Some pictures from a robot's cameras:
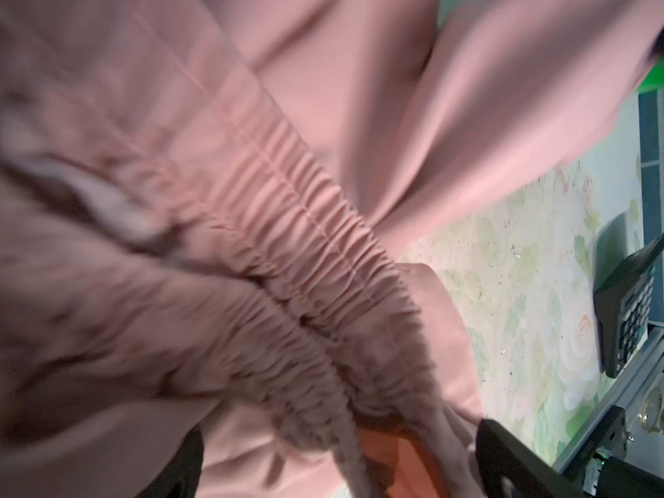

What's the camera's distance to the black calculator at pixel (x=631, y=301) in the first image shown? Looks like 311 millimeters.
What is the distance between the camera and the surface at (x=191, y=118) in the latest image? Around 76 millimeters.
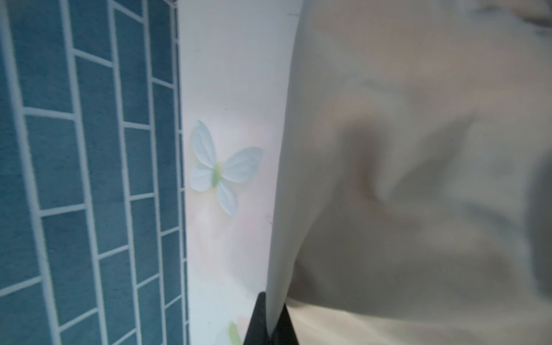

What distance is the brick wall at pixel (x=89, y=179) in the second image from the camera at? Maybe 241 millimeters.
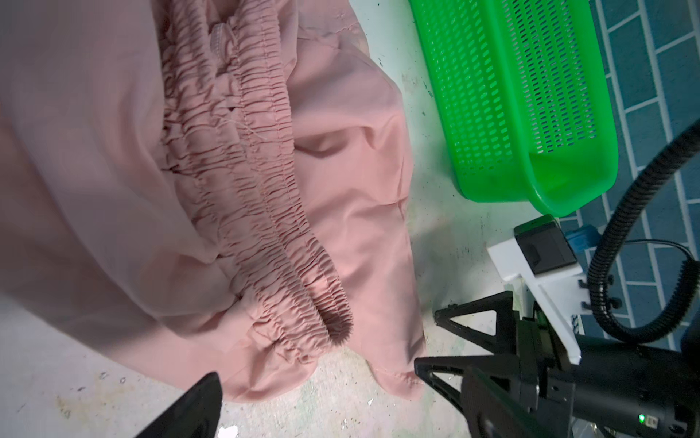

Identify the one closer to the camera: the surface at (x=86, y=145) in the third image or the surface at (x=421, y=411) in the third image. The surface at (x=86, y=145) in the third image, by the look of it.
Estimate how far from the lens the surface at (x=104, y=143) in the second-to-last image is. Looks like 249 millimeters.
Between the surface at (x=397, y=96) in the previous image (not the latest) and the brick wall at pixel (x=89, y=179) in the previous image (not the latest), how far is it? About 331 millimeters.
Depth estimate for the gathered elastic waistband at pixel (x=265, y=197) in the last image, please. 160 millimeters.
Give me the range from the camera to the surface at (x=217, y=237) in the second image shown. Estimated at 253 millimeters.
